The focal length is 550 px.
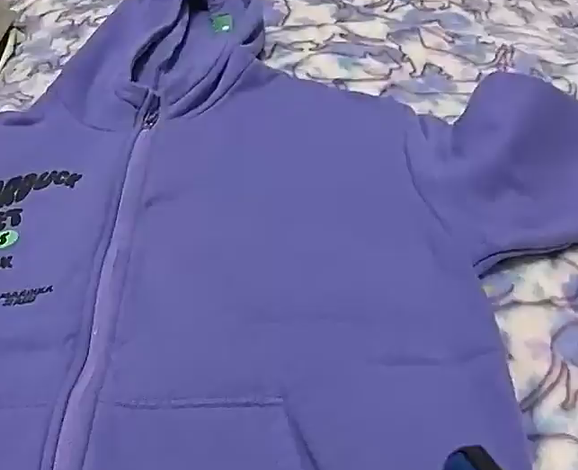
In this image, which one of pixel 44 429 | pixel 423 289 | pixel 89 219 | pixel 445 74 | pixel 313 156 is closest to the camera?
pixel 44 429

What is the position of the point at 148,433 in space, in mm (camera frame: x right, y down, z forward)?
(-73, 106, 273)

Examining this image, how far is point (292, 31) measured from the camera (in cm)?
63.6

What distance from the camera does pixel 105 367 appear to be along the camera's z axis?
1.017 ft

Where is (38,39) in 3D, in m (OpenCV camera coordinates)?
(-0.334, -0.279, 0.669)

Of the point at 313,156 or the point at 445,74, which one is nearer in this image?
the point at 313,156

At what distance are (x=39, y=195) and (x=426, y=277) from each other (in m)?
0.319

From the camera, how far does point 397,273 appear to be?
36.2cm

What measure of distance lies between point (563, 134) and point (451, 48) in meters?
0.213

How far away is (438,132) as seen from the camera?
0.476 meters

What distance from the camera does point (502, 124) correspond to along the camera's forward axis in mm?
434

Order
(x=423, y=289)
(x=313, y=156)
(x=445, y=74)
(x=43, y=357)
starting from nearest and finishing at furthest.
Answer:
(x=43, y=357) → (x=423, y=289) → (x=313, y=156) → (x=445, y=74)

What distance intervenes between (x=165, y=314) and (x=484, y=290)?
0.208 metres

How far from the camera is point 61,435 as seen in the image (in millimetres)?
269

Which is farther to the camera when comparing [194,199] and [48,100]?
[48,100]

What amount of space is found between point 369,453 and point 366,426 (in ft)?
0.054

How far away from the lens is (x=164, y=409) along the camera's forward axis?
286mm

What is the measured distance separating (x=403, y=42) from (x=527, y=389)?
44.5 centimetres

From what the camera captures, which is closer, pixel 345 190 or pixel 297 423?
pixel 297 423

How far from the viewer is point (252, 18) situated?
23.18 inches

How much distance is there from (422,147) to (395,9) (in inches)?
12.58

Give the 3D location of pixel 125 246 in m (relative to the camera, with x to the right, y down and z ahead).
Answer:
(-0.118, 0.008, 0.385)

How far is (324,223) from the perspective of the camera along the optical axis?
39.6 cm
